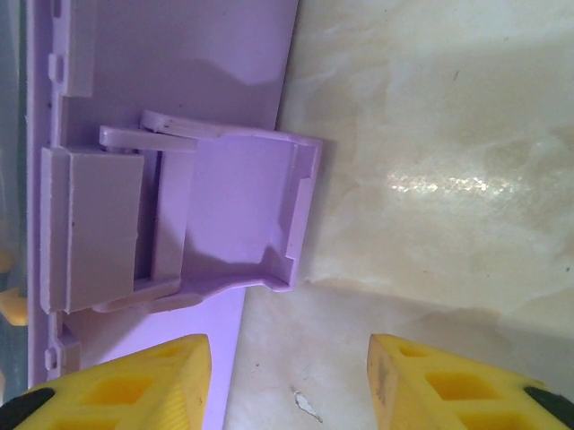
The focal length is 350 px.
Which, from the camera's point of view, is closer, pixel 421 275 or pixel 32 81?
pixel 32 81

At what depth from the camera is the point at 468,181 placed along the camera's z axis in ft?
0.282

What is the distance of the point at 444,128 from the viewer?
0.289ft

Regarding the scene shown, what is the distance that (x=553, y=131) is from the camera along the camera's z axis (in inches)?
2.95

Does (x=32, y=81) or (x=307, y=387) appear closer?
(x=32, y=81)

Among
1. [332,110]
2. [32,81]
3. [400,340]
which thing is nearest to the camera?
[32,81]

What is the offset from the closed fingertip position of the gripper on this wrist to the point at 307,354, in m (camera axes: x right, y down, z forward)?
(0.006, 0.012, 0.029)

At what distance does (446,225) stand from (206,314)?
0.080 metres

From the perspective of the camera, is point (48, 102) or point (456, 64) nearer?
point (48, 102)

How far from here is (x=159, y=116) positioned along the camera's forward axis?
0.242 ft

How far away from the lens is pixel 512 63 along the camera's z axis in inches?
3.08

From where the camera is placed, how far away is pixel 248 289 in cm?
13.6

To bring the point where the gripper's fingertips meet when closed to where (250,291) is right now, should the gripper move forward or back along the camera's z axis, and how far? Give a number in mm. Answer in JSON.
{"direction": "forward", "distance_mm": 43}

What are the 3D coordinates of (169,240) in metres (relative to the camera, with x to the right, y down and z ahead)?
(-0.029, 0.005, 0.086)

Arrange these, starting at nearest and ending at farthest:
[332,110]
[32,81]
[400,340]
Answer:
[32,81]
[400,340]
[332,110]

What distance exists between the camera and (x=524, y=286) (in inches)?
3.18

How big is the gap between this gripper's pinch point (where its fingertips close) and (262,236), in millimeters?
38

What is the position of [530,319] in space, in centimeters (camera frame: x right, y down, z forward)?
(5.6, 2.3, 8.1)

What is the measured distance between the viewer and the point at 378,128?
9.9 centimetres

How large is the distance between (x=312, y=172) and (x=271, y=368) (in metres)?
0.077

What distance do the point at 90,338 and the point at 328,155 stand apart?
0.266 ft

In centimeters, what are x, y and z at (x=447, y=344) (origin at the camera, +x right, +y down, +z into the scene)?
(4.2, 3.3, 9.3)

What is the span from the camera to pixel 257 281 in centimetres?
11.4

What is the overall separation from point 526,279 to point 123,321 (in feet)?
0.322

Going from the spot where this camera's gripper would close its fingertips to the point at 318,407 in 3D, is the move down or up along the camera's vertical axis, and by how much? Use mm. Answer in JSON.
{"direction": "down", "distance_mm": 30}

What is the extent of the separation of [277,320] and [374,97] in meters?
0.082

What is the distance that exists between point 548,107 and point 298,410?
0.119 m
